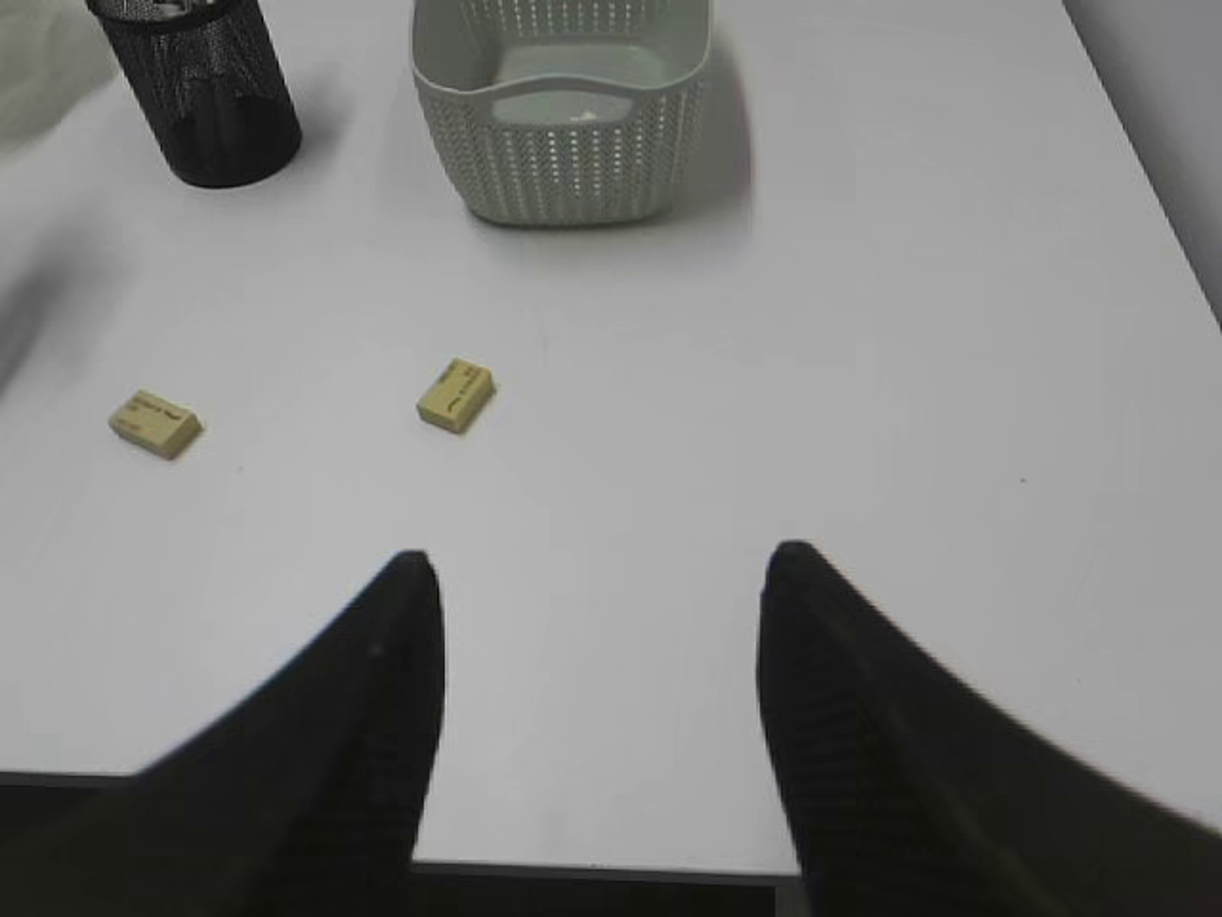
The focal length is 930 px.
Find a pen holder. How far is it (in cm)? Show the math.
Position in the image: (201, 86)
Endpoints: (140, 108), (270, 41)
Size in pixels = √((270 - 140)² + (108 - 41)²) = 146 px
Real size ≈ 7.5 cm
Distance from the camera = focal length × real size / size in pixels = 930 × 7.5 / 146 = 47.8 cm
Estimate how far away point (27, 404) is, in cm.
42.9
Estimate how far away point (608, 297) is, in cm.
45.9
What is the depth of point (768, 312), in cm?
44.9
